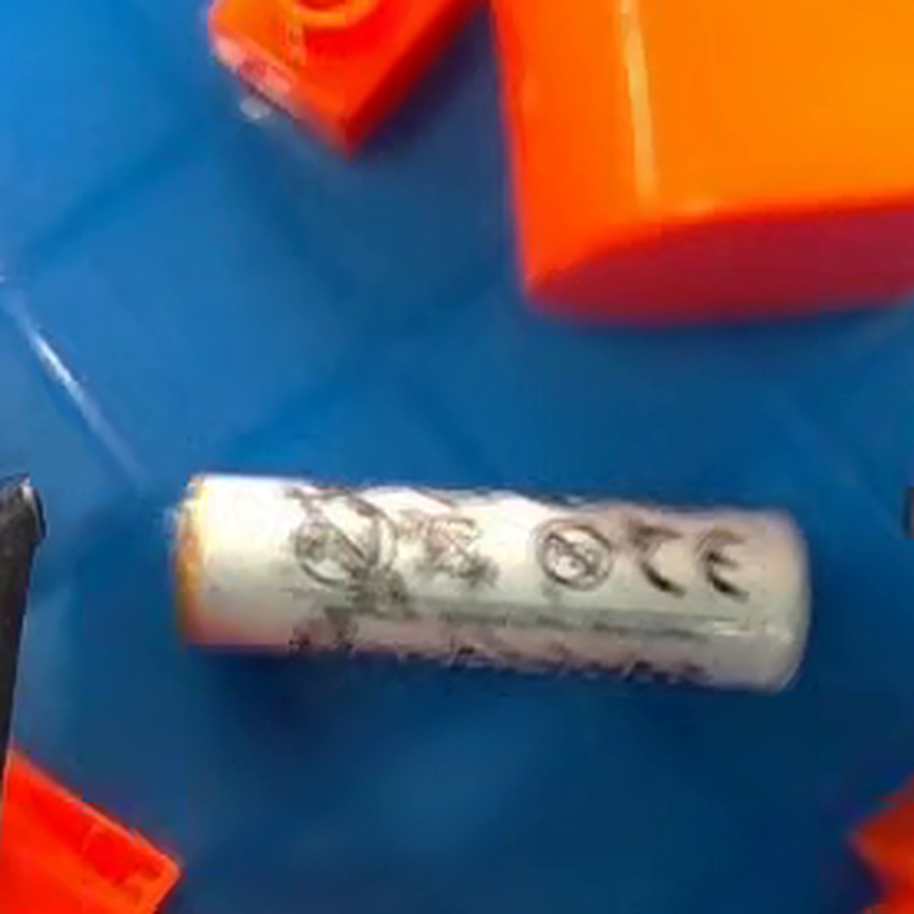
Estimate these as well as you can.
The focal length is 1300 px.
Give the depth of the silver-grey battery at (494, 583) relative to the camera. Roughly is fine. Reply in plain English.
The silver-grey battery at (494, 583) sits about 0.10 metres away.
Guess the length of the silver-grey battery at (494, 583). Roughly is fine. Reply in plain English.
It measures roughly 0.05 metres.
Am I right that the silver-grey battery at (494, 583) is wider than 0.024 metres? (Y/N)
N
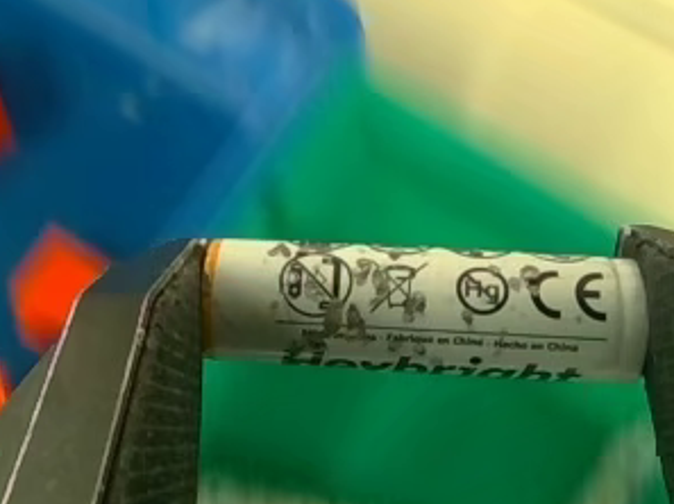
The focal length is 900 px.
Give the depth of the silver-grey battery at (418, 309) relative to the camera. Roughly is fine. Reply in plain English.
The silver-grey battery at (418, 309) sits about 0.09 metres away.
